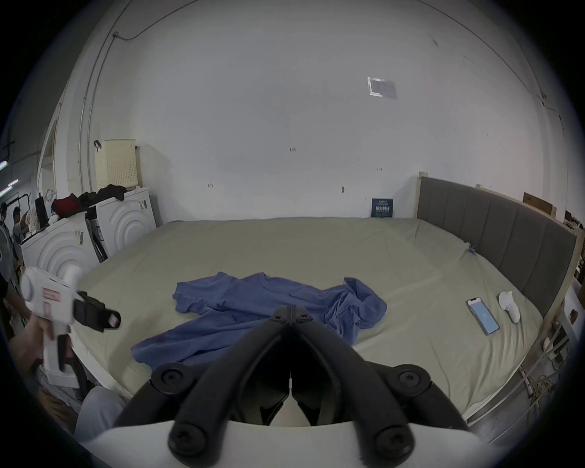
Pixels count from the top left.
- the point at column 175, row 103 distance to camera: 93.8 cm
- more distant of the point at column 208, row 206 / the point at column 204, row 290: the point at column 208, row 206
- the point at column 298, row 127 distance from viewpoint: 100.5 cm
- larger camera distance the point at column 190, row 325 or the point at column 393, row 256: the point at column 393, row 256
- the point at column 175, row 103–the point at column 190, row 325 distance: 161.6 cm
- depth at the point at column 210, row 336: 31.3 cm
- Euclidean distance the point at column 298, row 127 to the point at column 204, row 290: 107.3 cm
